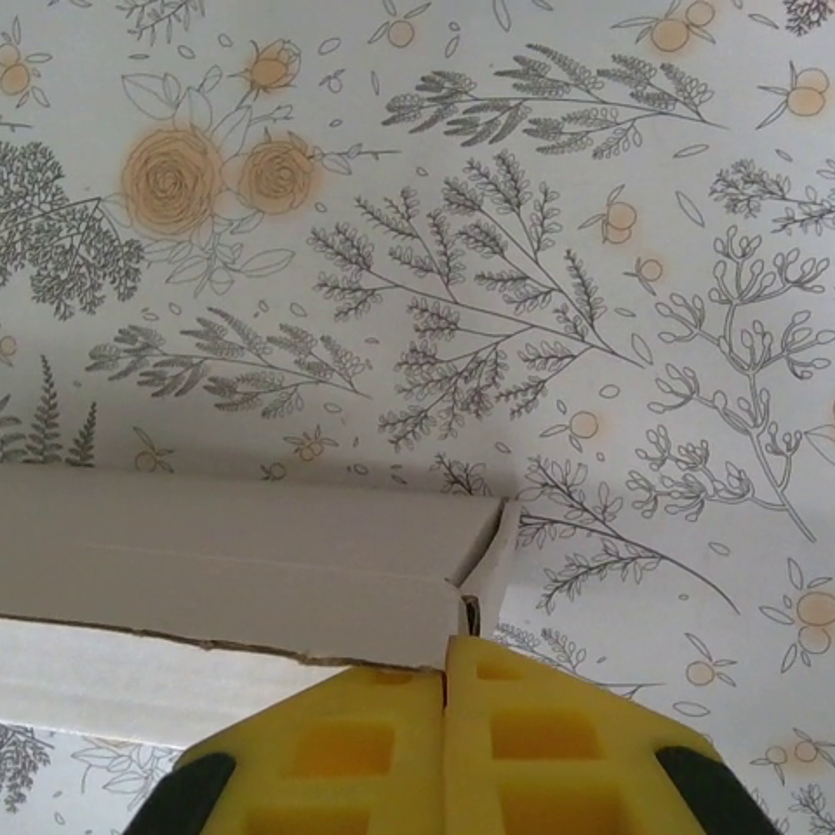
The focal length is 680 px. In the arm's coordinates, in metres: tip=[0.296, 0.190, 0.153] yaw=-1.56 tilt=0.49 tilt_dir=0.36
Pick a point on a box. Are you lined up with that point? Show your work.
Box: at (65, 599)
Where the gripper would land: (512, 531)
Offset right in the picture ≈ -0.058 m
Offset up in the picture ≈ 0.010 m, after correcting for the viewing angle (in raw pixels, the point is below the landing spot)
Picture right, in the arm's axes = (cos(yaw), sin(yaw)) = (cos(-1.56), sin(-1.56)) = (0.011, -1.000)
Picture up, in the arm's axes = (-sin(yaw), cos(yaw)) = (1.000, 0.011)
Move = offset right * picture right + offset up * picture up = -0.058 * (0.011, -1.000) + 0.010 * (1.000, 0.011) = (0.009, 0.058) m
Goal = tip + move = (0.296, 0.190) + (0.009, 0.058) = (0.305, 0.248) m
Length of the move = sqrt(0.009^2 + 0.058^2) = 0.059 m
Lined up (within 0.02 m)? 0.059 >= 0.02, so no
